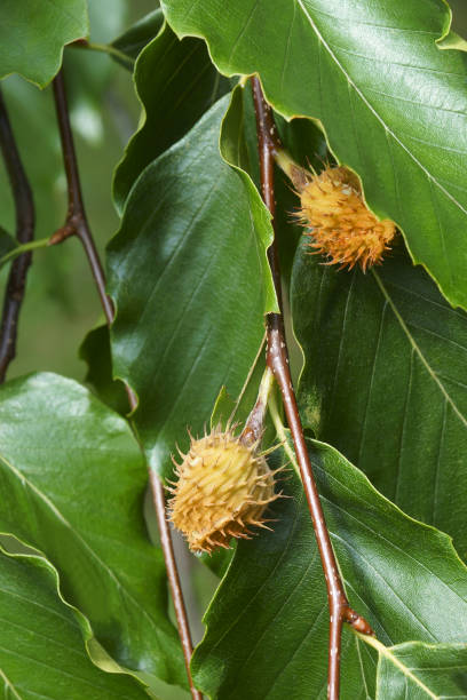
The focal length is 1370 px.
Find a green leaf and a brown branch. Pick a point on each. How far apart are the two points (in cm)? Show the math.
Green leaf: at (190, 286), depth ≈ 28.8 cm
Brown branch: at (96, 270), depth ≈ 31.0 cm
Gap across the image ≈ 2.2 cm
Depth gap = 31.0 - 28.8 = 2.2 cm
Straight-line distance = sqrt(gap across the image^2 + depth gap^2) = sqrt(2.2^2 + 2.2^2) = 3.1 cm
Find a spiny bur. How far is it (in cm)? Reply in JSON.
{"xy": [220, 491], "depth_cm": 23.7}
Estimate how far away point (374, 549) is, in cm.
25.2
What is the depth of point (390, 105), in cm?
23.6
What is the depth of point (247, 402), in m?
0.252
